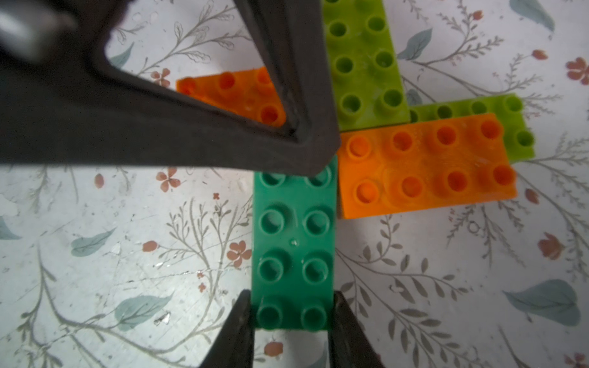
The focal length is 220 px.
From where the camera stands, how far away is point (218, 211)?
4.79 inches

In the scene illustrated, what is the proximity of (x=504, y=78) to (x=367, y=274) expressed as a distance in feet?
0.446

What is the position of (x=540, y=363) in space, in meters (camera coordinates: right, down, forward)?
(0.116, 0.079, 0.104)

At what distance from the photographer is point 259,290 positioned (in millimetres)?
87

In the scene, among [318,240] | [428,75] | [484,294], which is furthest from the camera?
[428,75]

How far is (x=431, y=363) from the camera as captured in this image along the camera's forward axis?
10.5 centimetres

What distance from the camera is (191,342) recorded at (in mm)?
110

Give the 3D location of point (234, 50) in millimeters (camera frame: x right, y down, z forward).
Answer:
(-39, -81, 139)

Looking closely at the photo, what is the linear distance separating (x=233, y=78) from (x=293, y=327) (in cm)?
9.9

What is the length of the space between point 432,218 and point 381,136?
0.059 metres

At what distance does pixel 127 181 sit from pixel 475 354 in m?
0.203

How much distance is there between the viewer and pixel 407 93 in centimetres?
13.0

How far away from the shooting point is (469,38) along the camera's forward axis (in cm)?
13.5

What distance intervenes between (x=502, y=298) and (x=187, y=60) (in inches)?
8.59

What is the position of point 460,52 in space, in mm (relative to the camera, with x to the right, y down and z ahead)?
(102, -76, 134)

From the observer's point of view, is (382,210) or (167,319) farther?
(167,319)

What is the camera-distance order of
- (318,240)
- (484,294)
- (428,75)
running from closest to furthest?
(318,240) → (484,294) → (428,75)

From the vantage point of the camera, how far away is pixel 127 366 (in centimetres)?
10.9

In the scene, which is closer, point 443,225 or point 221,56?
point 443,225

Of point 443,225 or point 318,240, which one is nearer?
point 318,240

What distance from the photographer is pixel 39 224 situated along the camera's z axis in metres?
0.123

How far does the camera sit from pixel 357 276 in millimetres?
113
